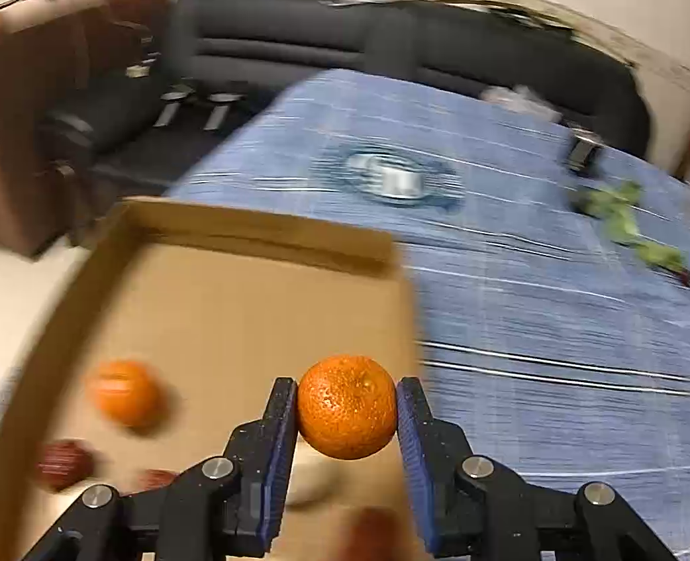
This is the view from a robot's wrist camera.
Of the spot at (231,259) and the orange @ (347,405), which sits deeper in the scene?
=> the spot at (231,259)
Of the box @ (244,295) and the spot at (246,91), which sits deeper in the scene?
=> the spot at (246,91)
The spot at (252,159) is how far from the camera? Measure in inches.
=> 15.5 inches
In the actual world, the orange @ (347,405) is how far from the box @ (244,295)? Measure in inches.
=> 6.8 inches
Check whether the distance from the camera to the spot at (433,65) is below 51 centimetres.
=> no
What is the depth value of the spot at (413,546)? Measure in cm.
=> 14.8 centimetres
